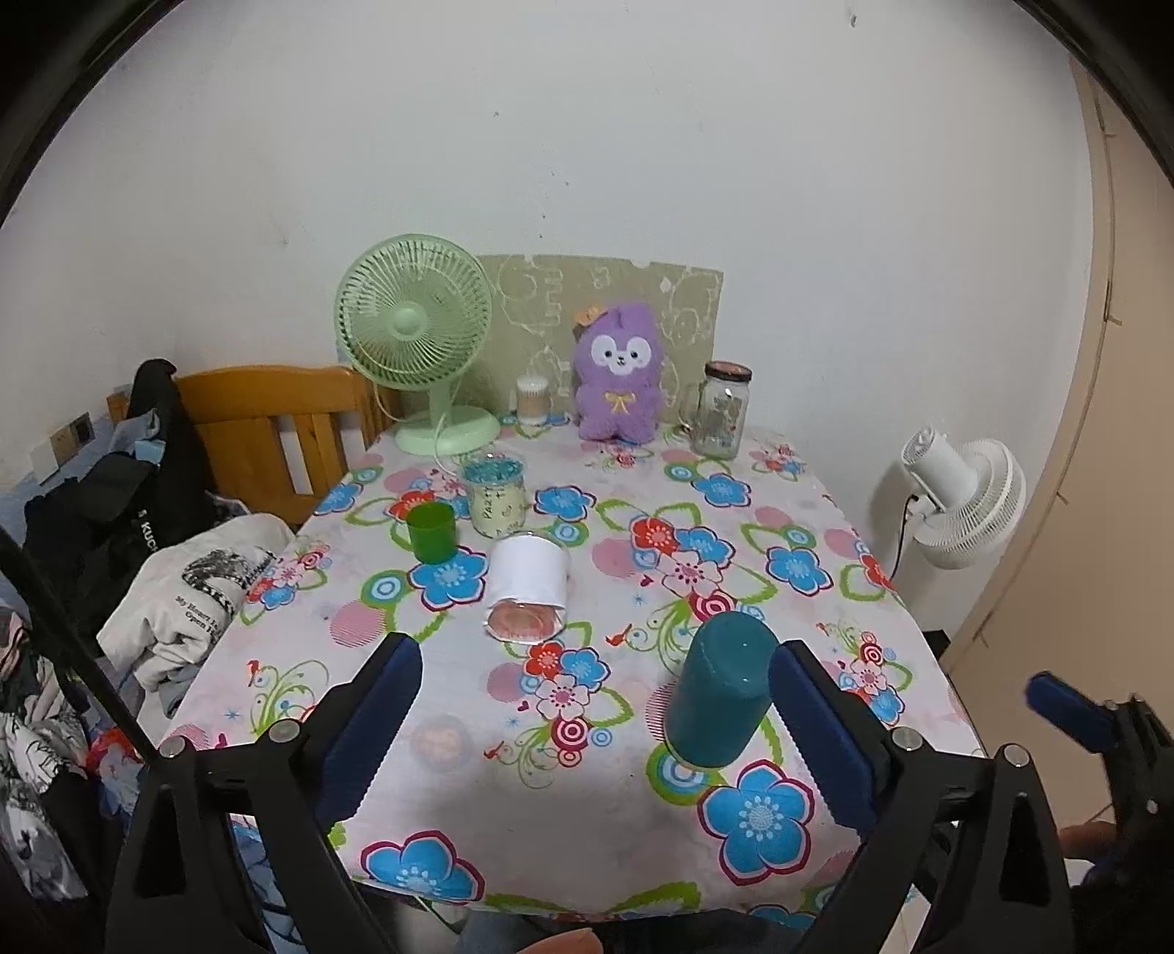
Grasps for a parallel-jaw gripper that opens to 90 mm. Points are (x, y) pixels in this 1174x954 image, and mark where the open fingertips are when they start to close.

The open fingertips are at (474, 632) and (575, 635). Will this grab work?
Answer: No

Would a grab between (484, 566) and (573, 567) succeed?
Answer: Yes

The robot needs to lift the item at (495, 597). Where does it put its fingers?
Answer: [[475, 588], [578, 589]]

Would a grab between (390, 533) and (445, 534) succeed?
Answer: No

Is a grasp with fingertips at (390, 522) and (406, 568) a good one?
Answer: No

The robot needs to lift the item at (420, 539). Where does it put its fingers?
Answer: [[398, 539], [471, 537]]

